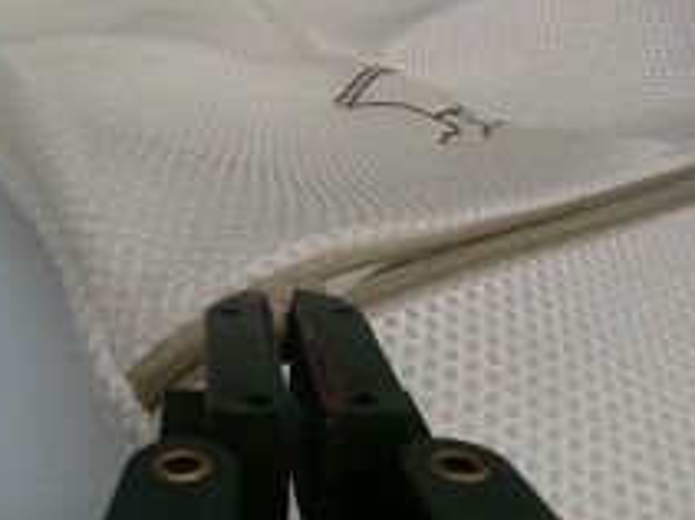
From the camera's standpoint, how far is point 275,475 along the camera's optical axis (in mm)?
79

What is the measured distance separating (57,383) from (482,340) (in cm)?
11.4

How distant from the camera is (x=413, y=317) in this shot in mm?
183

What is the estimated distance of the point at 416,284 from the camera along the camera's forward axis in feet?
0.621

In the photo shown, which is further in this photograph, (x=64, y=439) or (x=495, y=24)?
(x=495, y=24)

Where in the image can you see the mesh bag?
[564, 327]

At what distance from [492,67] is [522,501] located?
31.6 cm

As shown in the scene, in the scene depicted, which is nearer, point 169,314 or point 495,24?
point 169,314

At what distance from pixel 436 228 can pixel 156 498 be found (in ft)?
0.466

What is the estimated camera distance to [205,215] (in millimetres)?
174

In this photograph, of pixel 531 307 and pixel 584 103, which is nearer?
pixel 531 307

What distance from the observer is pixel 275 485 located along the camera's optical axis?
3.09 inches

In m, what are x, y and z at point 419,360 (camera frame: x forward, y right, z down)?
(0.177, 0.017, 0.024)

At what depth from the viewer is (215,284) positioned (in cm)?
14.6

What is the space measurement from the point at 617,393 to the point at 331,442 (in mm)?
140

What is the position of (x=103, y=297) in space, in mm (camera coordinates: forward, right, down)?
(150, -53, 8)

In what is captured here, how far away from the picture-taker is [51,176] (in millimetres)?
184

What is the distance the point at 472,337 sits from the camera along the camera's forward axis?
18.9cm
